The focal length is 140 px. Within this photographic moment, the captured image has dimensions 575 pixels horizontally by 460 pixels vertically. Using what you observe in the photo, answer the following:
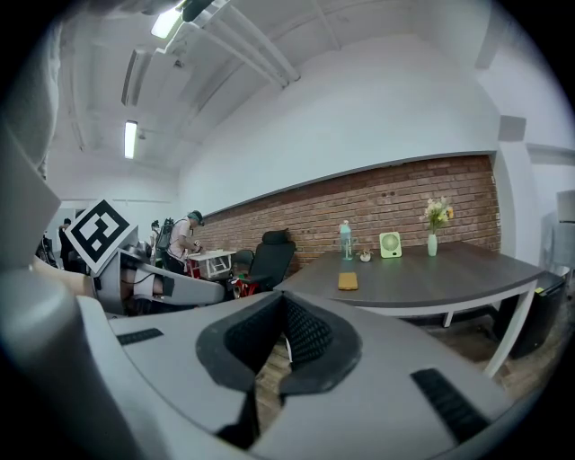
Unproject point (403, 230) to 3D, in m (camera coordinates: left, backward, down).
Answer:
(-0.932, -0.885, 0.029)

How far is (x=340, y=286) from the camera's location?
1.624 feet

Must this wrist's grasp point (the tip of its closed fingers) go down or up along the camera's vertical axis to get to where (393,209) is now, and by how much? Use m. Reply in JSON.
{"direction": "up", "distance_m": 0.191}

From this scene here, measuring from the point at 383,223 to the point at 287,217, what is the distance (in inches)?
36.86

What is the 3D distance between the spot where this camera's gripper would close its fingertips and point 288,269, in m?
1.453

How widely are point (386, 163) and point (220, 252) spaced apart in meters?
2.277

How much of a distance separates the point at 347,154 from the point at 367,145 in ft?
0.589

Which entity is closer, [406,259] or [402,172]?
[406,259]

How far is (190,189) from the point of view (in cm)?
272.0

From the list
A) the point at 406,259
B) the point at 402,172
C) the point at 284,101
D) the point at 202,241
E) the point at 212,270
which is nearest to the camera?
the point at 406,259

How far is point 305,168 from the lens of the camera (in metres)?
1.186

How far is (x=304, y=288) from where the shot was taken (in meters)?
0.552

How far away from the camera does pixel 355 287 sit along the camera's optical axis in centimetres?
46.5

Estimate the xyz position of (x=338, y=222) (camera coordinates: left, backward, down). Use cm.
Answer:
(-46.5, -118.3, -4.1)

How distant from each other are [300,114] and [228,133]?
131.9 centimetres

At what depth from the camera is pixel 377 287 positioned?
445mm

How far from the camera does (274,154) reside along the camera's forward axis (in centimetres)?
137.1

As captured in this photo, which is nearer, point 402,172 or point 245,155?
point 402,172

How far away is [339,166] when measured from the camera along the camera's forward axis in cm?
102.5

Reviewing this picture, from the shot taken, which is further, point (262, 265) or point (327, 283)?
point (262, 265)

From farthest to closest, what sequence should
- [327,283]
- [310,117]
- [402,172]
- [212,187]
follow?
[212,187] > [310,117] > [402,172] > [327,283]

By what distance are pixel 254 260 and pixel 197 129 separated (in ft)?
9.090

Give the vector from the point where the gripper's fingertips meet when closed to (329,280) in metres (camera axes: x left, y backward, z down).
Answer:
(-0.207, -0.492, 0.201)

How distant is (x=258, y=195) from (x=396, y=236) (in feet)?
4.480

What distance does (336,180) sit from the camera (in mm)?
1168

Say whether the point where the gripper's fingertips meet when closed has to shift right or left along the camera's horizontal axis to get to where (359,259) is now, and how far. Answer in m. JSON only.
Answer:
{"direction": "right", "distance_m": 0.500}

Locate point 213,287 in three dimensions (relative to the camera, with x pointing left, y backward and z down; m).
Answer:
(0.089, -0.144, 0.074)
